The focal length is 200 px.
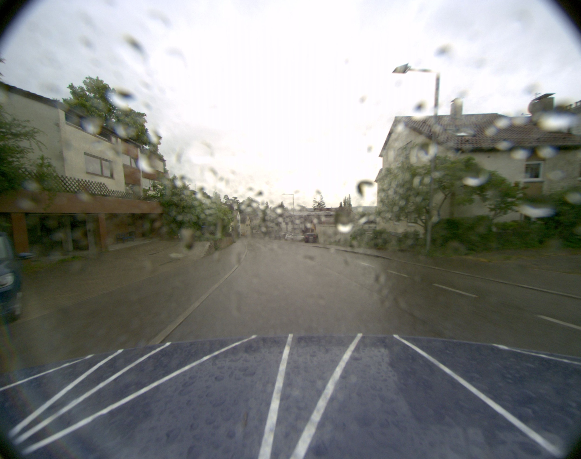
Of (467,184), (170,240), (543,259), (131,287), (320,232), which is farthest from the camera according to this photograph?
(320,232)

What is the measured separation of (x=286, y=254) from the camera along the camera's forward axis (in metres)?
15.4

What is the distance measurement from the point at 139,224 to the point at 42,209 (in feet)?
31.5

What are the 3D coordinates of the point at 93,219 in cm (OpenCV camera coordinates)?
(-1093, -67, 1126)

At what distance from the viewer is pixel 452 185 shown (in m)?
9.73

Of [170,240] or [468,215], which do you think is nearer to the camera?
[468,215]

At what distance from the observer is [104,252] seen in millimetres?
11640

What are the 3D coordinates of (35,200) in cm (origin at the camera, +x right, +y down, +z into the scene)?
(-1036, -125, 823)

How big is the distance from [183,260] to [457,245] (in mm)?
14381

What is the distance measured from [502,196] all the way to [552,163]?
6775 millimetres

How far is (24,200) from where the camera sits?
7.94 metres

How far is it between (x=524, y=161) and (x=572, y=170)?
106 inches

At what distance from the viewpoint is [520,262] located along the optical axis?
729 cm

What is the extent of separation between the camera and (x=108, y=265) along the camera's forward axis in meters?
9.78

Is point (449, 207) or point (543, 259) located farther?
point (449, 207)

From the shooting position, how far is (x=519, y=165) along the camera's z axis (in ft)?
37.5

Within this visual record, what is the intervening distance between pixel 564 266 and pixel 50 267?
1873 centimetres

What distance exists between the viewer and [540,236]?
9.10 m

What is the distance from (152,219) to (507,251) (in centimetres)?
2375

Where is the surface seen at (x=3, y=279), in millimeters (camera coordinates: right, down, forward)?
(-4836, 799, 3418)

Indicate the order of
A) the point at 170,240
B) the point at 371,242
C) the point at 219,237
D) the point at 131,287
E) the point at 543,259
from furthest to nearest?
the point at 219,237
the point at 170,240
the point at 371,242
the point at 543,259
the point at 131,287

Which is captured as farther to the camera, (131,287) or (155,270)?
(155,270)

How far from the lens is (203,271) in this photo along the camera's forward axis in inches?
366
